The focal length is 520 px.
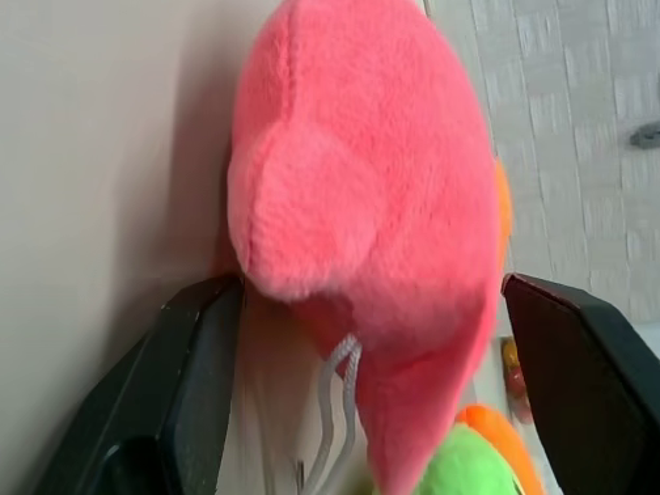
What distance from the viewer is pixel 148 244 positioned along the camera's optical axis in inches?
3.55

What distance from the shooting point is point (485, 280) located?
0.098 meters

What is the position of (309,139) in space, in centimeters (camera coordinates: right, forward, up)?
(-0.3, 7.8, 1.6)

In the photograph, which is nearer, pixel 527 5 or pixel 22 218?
pixel 22 218

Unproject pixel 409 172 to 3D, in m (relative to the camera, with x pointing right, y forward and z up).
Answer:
(0.014, 0.091, 0.013)

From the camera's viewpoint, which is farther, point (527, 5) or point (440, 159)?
point (527, 5)

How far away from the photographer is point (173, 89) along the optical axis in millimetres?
102

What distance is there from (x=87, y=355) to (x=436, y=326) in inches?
2.29

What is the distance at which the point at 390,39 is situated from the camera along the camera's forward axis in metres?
0.094

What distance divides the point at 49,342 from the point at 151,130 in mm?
43

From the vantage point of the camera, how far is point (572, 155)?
429mm

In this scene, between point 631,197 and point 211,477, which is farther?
point 631,197

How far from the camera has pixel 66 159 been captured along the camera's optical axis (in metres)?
0.078

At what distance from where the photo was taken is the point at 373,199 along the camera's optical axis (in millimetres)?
85

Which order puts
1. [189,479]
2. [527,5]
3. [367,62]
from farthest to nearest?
1. [527,5]
2. [367,62]
3. [189,479]

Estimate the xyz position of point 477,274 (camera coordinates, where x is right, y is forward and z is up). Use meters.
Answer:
(0.028, 0.096, -0.005)

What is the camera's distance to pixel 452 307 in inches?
3.66

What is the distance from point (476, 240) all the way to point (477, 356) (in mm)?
23

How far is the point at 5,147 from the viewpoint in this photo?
71mm

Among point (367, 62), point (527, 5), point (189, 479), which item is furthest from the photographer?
point (527, 5)

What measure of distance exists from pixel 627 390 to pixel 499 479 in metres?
0.095

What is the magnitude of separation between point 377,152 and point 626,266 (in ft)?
1.433
